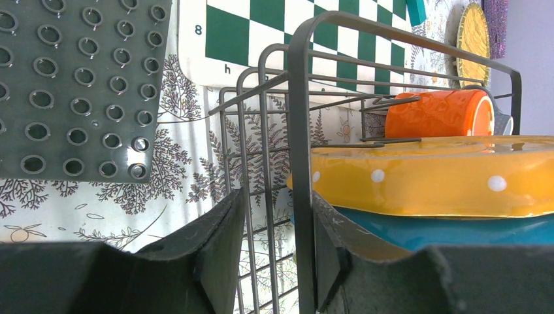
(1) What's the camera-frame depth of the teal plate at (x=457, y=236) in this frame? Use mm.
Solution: About 128 mm.
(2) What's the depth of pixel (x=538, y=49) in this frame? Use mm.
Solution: About 627 mm.
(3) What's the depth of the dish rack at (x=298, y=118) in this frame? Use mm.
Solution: About 117 mm.
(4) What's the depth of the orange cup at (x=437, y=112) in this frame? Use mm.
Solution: About 288 mm.
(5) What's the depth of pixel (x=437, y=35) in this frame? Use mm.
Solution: About 459 mm.
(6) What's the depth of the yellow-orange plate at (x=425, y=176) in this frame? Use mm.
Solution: About 130 mm.
